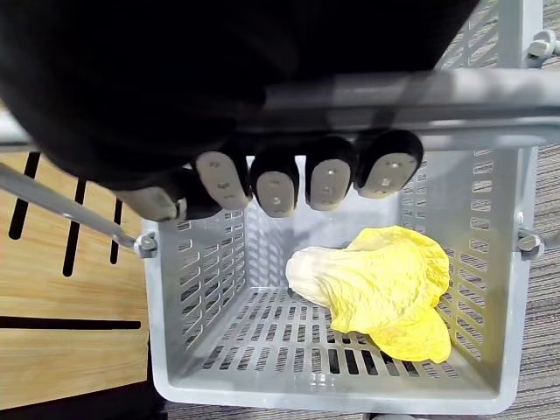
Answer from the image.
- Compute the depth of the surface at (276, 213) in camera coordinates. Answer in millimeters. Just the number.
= 97
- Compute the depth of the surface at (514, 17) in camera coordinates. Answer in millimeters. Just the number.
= 140
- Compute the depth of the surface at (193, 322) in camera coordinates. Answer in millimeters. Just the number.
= 238
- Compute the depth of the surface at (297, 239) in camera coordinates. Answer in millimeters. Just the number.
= 402
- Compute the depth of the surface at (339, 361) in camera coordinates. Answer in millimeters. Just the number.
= 226
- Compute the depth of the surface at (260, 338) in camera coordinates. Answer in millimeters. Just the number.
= 260
